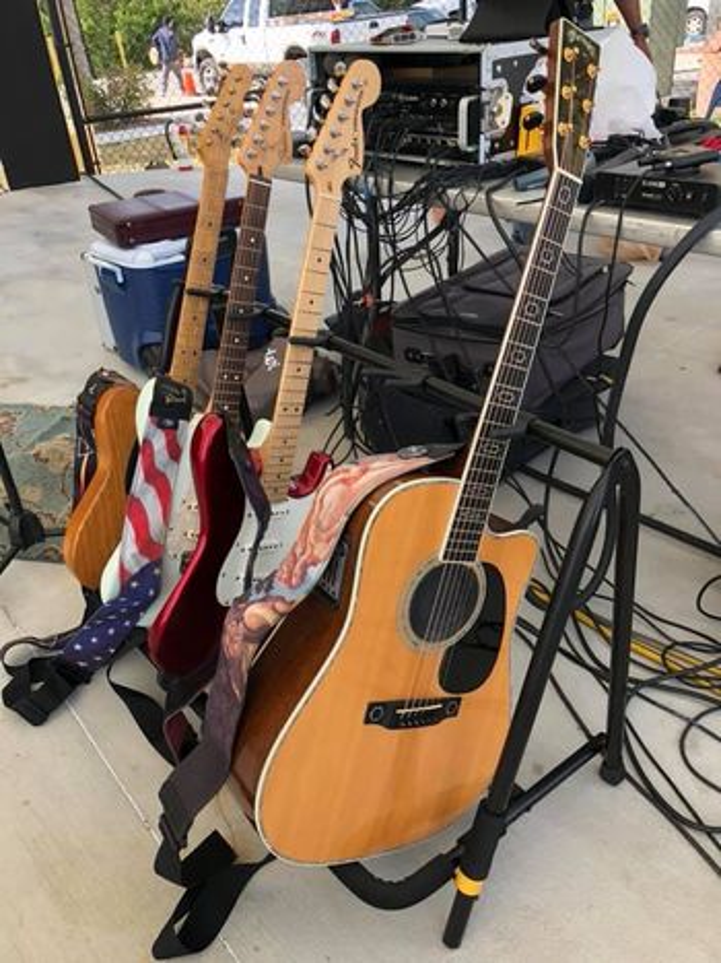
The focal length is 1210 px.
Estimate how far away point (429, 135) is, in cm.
235.1
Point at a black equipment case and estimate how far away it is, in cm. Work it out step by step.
Pixel: (474, 347)
Endpoints: (361, 403), (623, 297)
Size in the image = √((623 - 361)² + (403 - 297)²) = 283 px
True size ≈ 61.7 cm
Depth = focal length × true size / size in the image = 1210 × 61.7 / 283 = 263.8 cm
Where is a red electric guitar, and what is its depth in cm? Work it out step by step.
Pixel: (211, 440)
Endpoints: (178, 675), (281, 64)
Size in the image = √((281 - 178)² + (675 - 64)²) = 620 px
True size ≈ 98.2 cm
Depth = focal length × true size / size in the image = 1210 × 98.2 / 620 = 191.6 cm
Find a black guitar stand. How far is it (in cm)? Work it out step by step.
Pixel: (561, 607)
Endpoints: (458, 945), (590, 442)
Size in the image = √((590 - 458)² + (945 - 442)²) = 520 px
True size ≈ 69.5 cm
Depth = focal length × true size / size in the image = 1210 × 69.5 / 520 = 161.7 cm
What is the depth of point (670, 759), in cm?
193.2
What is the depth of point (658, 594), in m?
2.294
